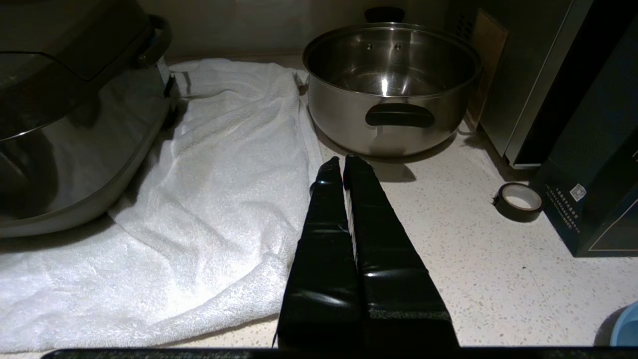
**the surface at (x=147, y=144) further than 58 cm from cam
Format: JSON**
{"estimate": false}

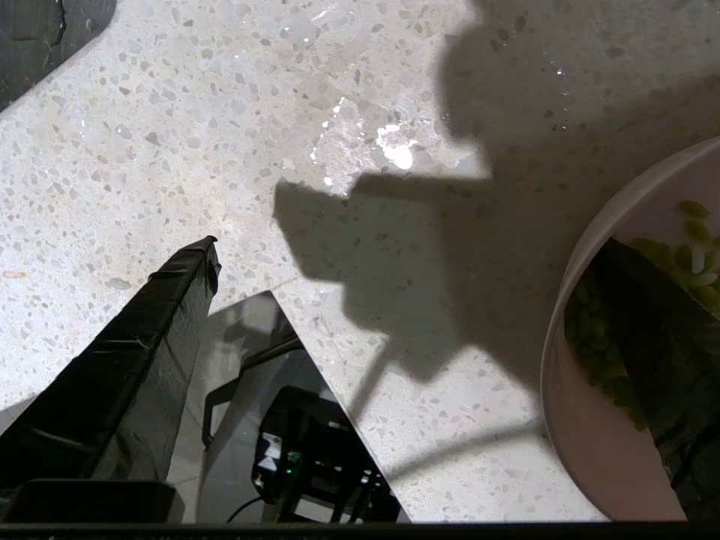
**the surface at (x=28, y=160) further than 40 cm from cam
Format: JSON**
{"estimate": false}

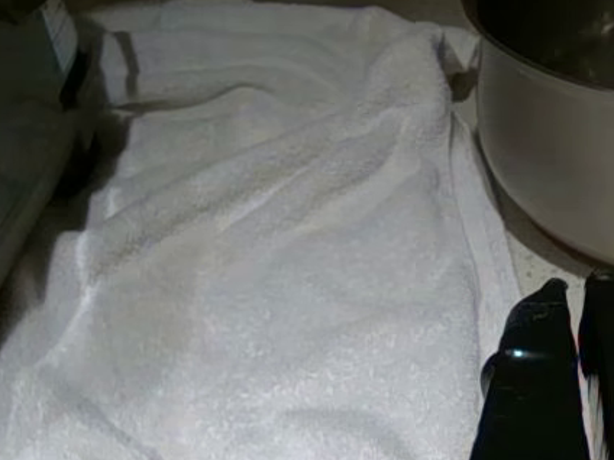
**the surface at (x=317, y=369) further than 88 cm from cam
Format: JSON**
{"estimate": false}

